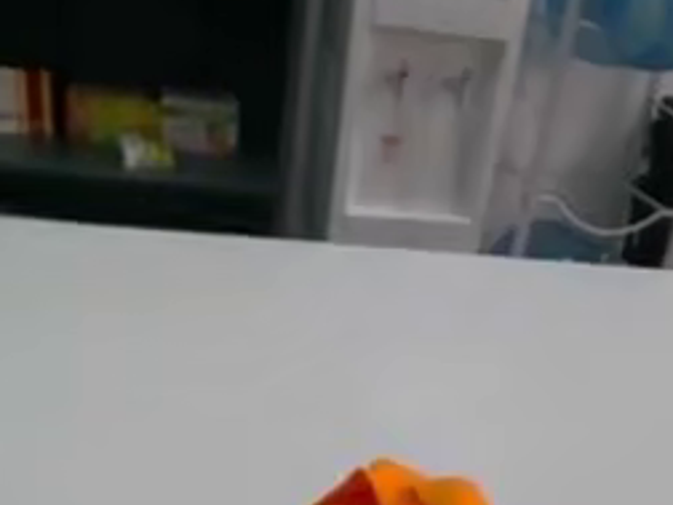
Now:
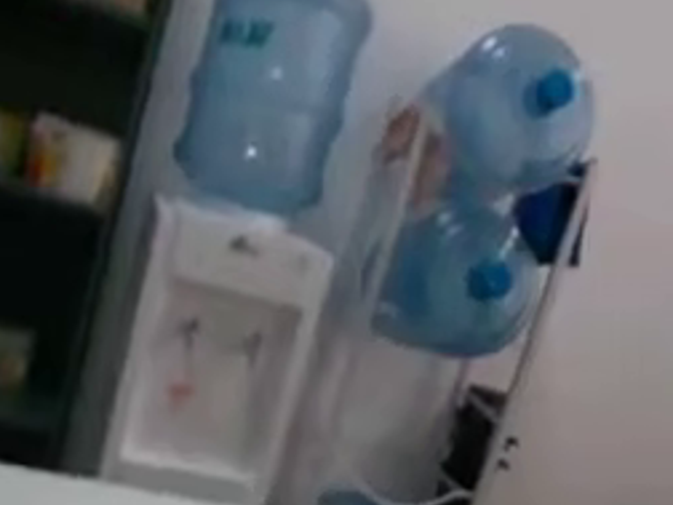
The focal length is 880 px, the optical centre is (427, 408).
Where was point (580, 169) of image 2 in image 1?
out of view
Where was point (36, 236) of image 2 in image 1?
out of view
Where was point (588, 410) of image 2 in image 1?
out of view
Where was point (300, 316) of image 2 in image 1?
[504, 49]
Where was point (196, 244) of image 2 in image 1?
out of view
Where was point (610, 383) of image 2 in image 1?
out of view
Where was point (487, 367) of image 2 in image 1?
out of view
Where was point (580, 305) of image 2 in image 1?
out of view
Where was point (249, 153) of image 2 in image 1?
out of view
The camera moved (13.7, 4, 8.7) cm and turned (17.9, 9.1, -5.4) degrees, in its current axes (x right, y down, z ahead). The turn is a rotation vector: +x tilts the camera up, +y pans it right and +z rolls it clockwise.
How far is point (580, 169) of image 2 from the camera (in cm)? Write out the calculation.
In image 1: out of view, so can't triangulate
Estimated depth ≈ 163.1 cm
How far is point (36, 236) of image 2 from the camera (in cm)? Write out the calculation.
In image 1: out of view, so can't triangulate
Estimated depth ≈ 165.4 cm
